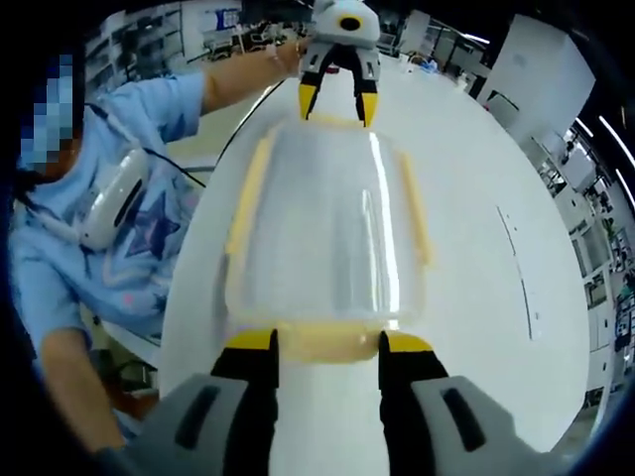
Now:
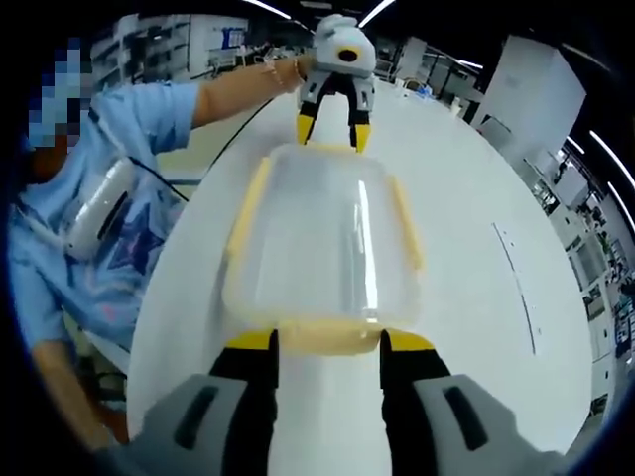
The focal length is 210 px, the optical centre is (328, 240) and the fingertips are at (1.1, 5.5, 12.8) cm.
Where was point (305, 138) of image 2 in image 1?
[307, 110]
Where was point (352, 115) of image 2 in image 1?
[358, 86]
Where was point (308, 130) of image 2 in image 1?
[310, 101]
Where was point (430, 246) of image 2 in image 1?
[433, 228]
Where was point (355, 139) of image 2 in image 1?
[363, 110]
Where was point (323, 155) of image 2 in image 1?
[328, 131]
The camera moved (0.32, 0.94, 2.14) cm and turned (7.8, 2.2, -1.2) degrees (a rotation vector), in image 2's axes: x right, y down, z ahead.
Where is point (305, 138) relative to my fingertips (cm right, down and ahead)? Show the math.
Same point in image 1: (307, 110)
Lens distortion: too large to triangulate
Depth ≈ 23.7 cm
Right of the camera ≈ -2.9 cm
Down from the camera ≈ -12.8 cm
From the fingertips = (right, down, depth) − fingertips = (-2.9, -12.8, 23.7) − (1.1, 5.5, 12.8) = (-4.0, -18.3, 10.9) cm
Between the fingers? no
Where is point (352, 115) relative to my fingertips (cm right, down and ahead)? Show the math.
Same point in image 1: (358, 86)
Lens distortion: too large to triangulate
Depth ≈ 24.0 cm
Right of the camera ≈ 3.2 cm
Down from the camera ≈ -16.6 cm
From the fingertips = (right, down, depth) − fingertips = (3.2, -16.6, 24.0) − (1.1, 5.5, 12.8) = (2.1, -22.1, 11.2) cm
Between the fingers? no
